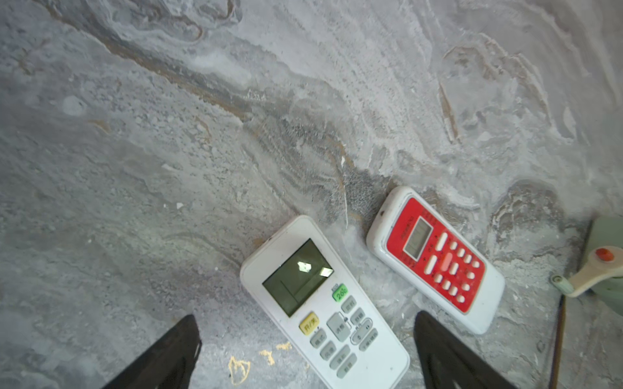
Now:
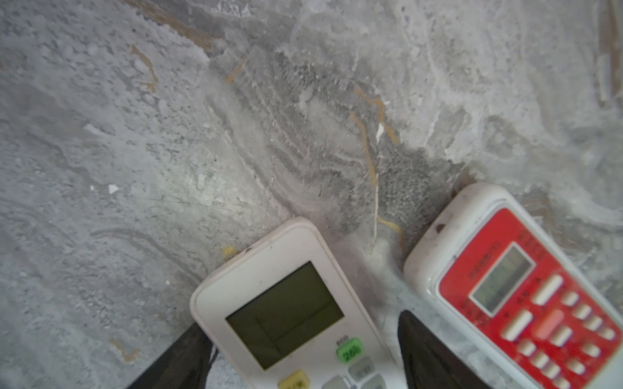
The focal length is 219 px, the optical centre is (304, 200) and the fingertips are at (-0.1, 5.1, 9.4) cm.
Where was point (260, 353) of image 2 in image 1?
[285, 305]
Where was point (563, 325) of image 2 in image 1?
[453, 262]
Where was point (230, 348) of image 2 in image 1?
[266, 305]
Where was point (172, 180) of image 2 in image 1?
[220, 197]
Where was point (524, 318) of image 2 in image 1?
[433, 260]
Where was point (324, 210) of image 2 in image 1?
[316, 209]
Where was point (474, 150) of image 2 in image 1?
[394, 169]
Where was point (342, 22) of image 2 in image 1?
[316, 103]
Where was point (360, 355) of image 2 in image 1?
[347, 295]
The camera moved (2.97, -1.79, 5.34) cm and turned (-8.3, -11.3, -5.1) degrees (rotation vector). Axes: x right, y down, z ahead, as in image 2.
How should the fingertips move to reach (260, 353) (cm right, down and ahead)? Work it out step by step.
Match in image 1: (285, 305)
Lens distortion: small
Without the rotation = (285, 305) rotated by (8.3, 11.3, 5.1) degrees = (321, 268)
Shift in y = 268 - 353 = -85 px
Pixels from centre = 268 - 200 = 68 px
Depth = (focal length * move down - pixels from centre * move ahead) / shift = (219 * (-1.79) - 68 * 5.34) / (-85) = (-392.01 - 363.12) / (-85) = -755.13 / (-85) = 8.9 cm
Right of the camera ~ -1.8 cm
Down from the camera ~ 5.8 cm
Offset = (right, down, depth) - fingertips = (-1.8, 5.8, 8.9) - (-0.1, 5.1, 9.4) = (-1.7, 0.7, -0.5) cm
Between the fingers? yes
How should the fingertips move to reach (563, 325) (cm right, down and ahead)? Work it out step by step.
Match in image 1: (453, 262)
Lens distortion: small
Without the rotation = (453, 262) rotated by (8.3, 11.3, 5.1) degrees = (513, 253)
Shift in y = 253 - 325 = -72 px
Pixels from centre = 253 - 200 = 53 px
Depth = (focal length * move down - pixels from centre * move ahead) / shift = (219 * (-1.79) - 53 * 5.34) / (-72) = (-392.01 - 283.02) / (-72) = -675.03 / (-72) = 9.4 cm
Right of the camera ~ 11.2 cm
Down from the camera ~ 5.0 cm
Offset = (right, down, depth) - fingertips = (11.2, 5.0, 9.4) - (-0.1, 5.1, 9.4) = (11.3, -0.1, 0.0) cm
Between the fingers? no
